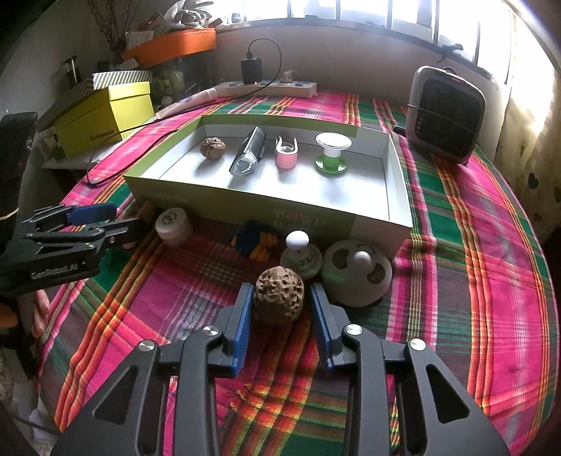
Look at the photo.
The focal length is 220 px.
How much farther from the viewer is the spot at pixel (332, 64) than the spot at pixel (338, 342) in mm? Format: JSON
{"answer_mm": 367}
At what distance from the camera does the spot at pixel (203, 282) appear in mm? Format: JSON
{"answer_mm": 136}
Which is closest to the camera between the spot at pixel (417, 143) and the spot at pixel (268, 289)? Format: JSON
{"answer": "spot at pixel (268, 289)"}
Is the spot at pixel (254, 66) or is the spot at pixel (326, 398) the farther one from the camera? Format: JSON
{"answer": "spot at pixel (254, 66)"}
what is distance between the spot at pixel (338, 342) and the spot at pixel (268, 289)
Use mm. Format: JSON
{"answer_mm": 46}
